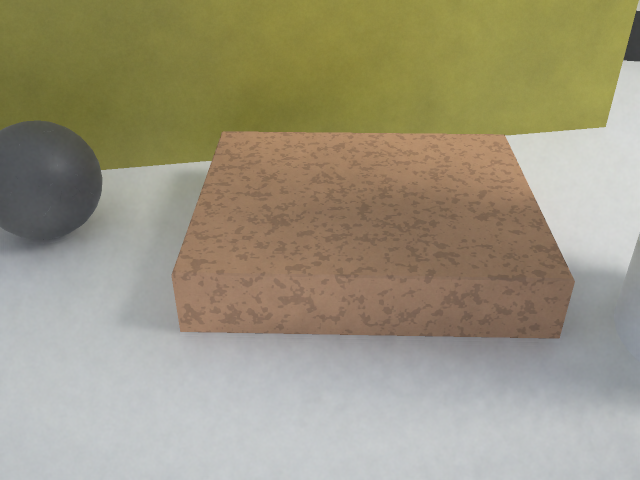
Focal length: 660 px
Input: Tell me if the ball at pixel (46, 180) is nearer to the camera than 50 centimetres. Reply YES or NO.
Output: YES
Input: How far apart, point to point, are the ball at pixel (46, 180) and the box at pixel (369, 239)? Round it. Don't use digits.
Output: fifteen centimetres
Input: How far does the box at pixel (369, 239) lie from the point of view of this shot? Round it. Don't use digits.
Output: twenty-seven centimetres
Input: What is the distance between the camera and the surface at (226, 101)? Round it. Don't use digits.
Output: thirty-eight centimetres
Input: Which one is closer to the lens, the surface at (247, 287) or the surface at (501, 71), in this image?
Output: the surface at (247, 287)
